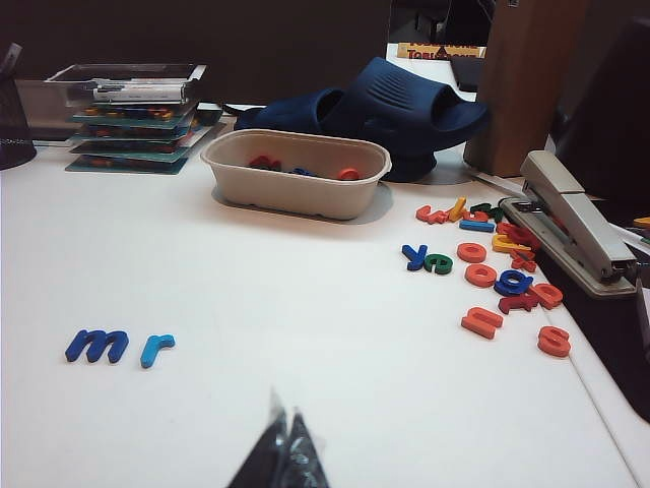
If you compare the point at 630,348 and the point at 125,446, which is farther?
the point at 630,348

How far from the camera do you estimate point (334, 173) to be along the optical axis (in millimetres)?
517

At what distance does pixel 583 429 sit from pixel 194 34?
0.636 metres

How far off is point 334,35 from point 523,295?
449mm

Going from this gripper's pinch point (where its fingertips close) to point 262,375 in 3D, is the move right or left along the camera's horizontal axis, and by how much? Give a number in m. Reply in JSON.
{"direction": "left", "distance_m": 0.033}

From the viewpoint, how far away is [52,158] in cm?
56.2

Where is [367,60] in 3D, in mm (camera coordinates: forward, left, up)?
(649, -51, 255)

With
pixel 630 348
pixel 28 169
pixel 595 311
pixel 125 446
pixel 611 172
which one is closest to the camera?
pixel 125 446

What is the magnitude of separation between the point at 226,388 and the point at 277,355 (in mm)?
39

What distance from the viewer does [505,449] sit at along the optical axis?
0.247 m

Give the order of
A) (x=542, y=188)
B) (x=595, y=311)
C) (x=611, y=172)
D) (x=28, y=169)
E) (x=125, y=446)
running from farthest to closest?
1. (x=28, y=169)
2. (x=611, y=172)
3. (x=542, y=188)
4. (x=595, y=311)
5. (x=125, y=446)

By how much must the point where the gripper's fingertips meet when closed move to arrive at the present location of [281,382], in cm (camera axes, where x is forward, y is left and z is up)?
(18.5, 2.1, -4.8)

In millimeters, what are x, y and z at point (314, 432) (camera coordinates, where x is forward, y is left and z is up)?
(253, 9, -104)

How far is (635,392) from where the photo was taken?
0.281 metres

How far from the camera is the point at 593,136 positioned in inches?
19.82

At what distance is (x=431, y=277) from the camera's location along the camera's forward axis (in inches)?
14.86

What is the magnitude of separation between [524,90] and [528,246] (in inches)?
7.27

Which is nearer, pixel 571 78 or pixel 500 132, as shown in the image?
pixel 500 132

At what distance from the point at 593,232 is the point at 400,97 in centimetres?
23.8

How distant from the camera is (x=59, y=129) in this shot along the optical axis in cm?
64.8

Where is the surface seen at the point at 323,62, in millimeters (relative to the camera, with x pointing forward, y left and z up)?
(653, 10, 253)

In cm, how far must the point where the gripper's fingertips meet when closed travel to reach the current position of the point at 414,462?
17.1

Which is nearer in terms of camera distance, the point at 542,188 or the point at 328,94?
the point at 542,188

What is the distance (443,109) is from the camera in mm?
529

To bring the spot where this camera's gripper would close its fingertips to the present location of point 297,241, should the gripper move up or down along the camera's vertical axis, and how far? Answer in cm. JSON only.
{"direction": "up", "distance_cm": 3.8}

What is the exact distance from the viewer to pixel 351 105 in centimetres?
50.6

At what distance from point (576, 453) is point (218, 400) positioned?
19.8 cm
